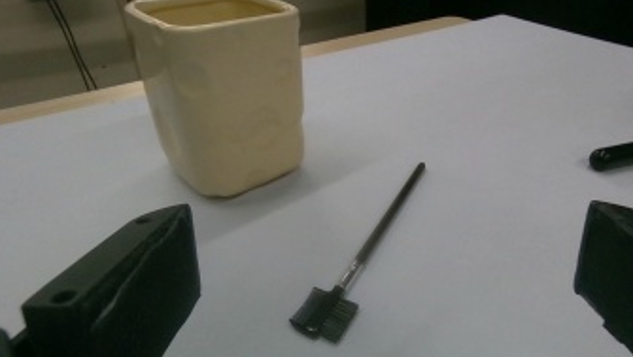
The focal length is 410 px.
Input: Which is more close to camera, the surface at <469, 153> or the cup located at <220, 89>?
Output: cup located at <220, 89>
Input: Give me the direct distance from the surface at <225, 322> to the cup located at <220, 89>. Give it in centimeters. Digits only.
Output: 12.0
Input: Of the two, the thin brush located at <365, 250> and the surface at <225, 322>, which is closest to the camera?
Output: surface at <225, 322>
Input: I want the one farther from the camera, the surface at <496, 161> or the surface at <401, 206>.
Output: surface at <496, 161>
Input: What is the distance between the camera and the surface at <129, 180> in centimeters? Digits only.
Output: 29.3
